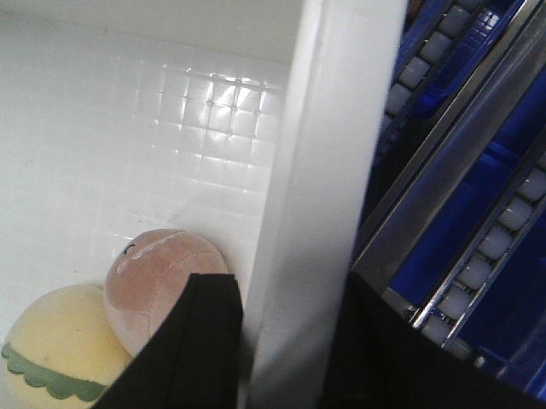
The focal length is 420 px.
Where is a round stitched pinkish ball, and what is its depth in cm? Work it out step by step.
Pixel: (148, 276)
Endpoints: (109, 320), (201, 236)
Size in pixels = √((201 - 109)² + (320 - 236)²) = 125 px
Physical size ≈ 7.1 cm
Distance = focal length × physical size / size in pixels = 420 × 7.1 / 125 = 23.9 cm
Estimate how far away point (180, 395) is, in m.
0.067
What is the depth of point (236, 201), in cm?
29.9
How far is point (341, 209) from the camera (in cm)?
8.5
